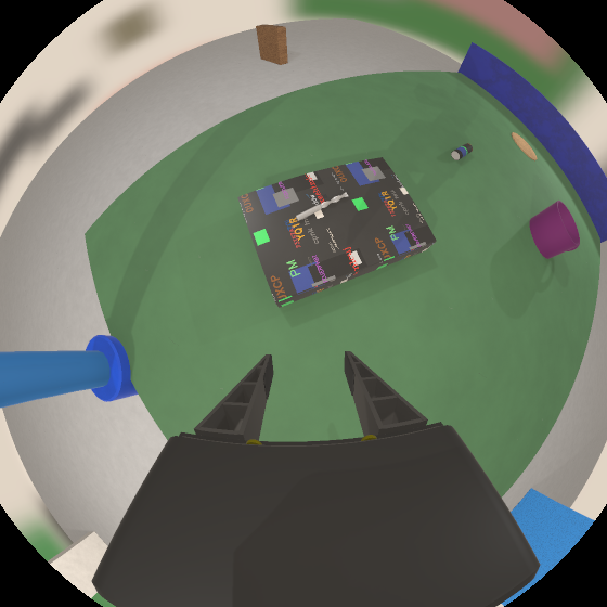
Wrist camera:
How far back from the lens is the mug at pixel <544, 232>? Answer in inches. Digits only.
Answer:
8.6
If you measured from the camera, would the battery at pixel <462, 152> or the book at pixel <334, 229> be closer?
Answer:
book
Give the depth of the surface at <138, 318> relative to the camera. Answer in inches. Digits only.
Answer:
9.2
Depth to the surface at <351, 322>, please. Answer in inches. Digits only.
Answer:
9.1
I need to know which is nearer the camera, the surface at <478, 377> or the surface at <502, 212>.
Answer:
surface at <478, 377>
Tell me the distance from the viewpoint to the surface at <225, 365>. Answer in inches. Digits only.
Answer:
8.8
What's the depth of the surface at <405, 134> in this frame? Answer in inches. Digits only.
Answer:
11.0
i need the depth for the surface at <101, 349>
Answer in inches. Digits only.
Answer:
8.1
